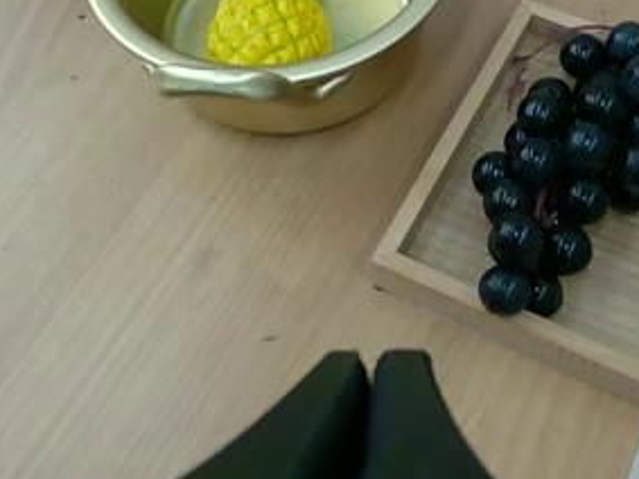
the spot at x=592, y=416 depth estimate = 35 cm.
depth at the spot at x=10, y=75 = 47 cm.
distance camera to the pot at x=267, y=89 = 33 cm.
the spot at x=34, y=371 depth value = 39 cm.
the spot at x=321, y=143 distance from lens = 42 cm.
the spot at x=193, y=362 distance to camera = 38 cm.
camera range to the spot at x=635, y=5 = 44 cm.
